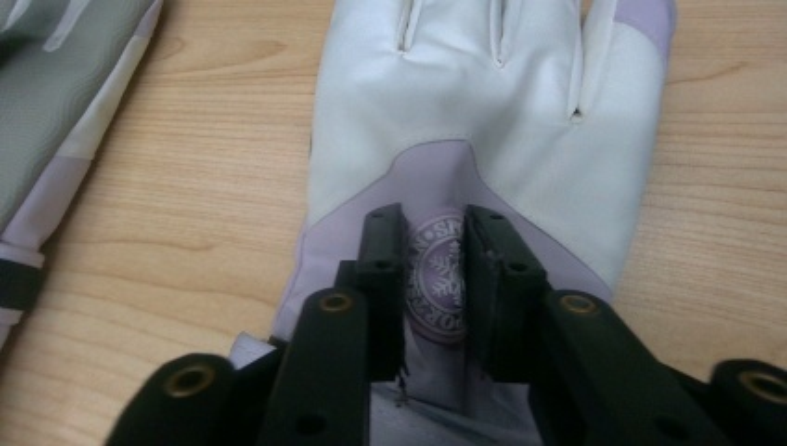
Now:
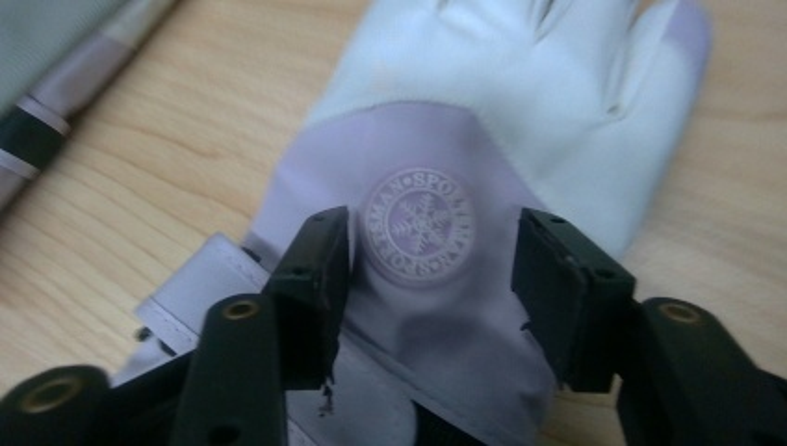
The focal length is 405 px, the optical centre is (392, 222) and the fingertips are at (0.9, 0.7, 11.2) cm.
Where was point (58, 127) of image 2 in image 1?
[35, 262]
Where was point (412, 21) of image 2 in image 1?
[383, 70]
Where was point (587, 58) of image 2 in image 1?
[546, 63]
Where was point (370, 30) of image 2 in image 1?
[343, 90]
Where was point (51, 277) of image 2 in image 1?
[68, 423]
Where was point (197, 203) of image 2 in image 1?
[204, 301]
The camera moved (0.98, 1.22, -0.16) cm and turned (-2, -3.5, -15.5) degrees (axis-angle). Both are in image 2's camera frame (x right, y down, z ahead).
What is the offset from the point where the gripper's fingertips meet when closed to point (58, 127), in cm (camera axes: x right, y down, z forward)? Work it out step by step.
In image 1: (35, 262)
Lens distortion: small
Without the rotation = (35, 262) rotated by (2, 3.5, 15.5) degrees = (80, 157)
Parallax in y = 157 - 127 = 30 px
Pixels from centre = 157 - 222 = -65 px
Depth = (focal length * move down - pixels from centre * move ahead) / parallax = (405 * 1.22 - (-65) * (-0.16)) / 30 = (494.1 - 10.4) / 30 = 483.7 / 30 = 16.1 cm
Right of the camera = (x - centre x) * depth / focal length = (58 - 392) * 16.1 / 405 = -13.3 cm
Down from the camera = (y - centre y) * depth / focal length = (127 - 222) * 16.1 / 405 = -3.8 cm
From the fingertips = (right, down, depth) - fingertips = (-13.3, -3.8, 16.1) - (0.9, 0.7, 11.2) = (-14.2, -4.5, 4.9) cm
Between the fingers? no
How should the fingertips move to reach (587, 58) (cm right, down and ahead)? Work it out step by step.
In image 1: (546, 63)
Lens distortion: small
Without the rotation = (546, 63) rotated by (2, 3.5, 15.5) degrees = (618, 94)
Parallax in y = 94 - 58 = 36 px
Pixels from centre = 94 - 222 = -128 px
Depth = (focal length * move down - pixels from centre * move ahead) / parallax = (405 * 1.22 - (-128) * (-0.16)) / 36 = (494.1 - 20.48) / 36 = 473.62 / 36 = 13.2 cm
Right of the camera = (x - centre x) * depth / focal length = (587 - 392) * 13.2 / 405 = 6.4 cm
Down from the camera = (y - centre y) * depth / focal length = (58 - 222) * 13.2 / 405 = -5.3 cm
From the fingertips = (right, down, depth) - fingertips = (6.4, -5.3, 13.2) - (0.9, 0.7, 11.2) = (5.5, -6.0, 2.0) cm
Between the fingers? no
